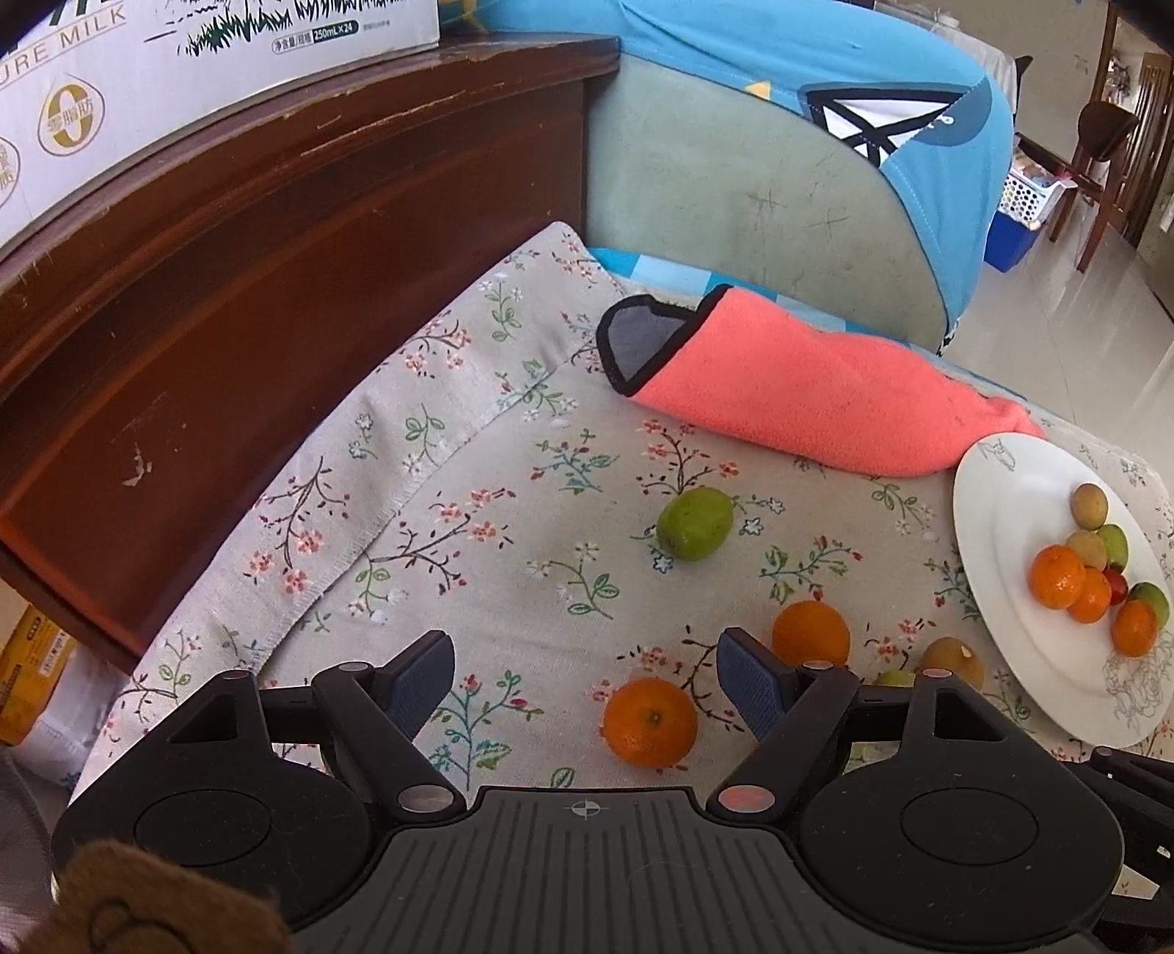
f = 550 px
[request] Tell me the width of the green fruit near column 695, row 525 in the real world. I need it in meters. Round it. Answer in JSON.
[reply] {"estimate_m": 0.03}
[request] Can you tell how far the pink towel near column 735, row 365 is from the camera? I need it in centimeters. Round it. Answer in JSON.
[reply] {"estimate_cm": 28}
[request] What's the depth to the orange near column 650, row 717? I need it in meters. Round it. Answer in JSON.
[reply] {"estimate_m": 0.17}
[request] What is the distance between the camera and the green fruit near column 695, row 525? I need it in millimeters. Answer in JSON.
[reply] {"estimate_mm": 222}
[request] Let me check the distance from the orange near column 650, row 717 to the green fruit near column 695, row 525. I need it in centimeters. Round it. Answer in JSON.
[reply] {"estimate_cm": 8}
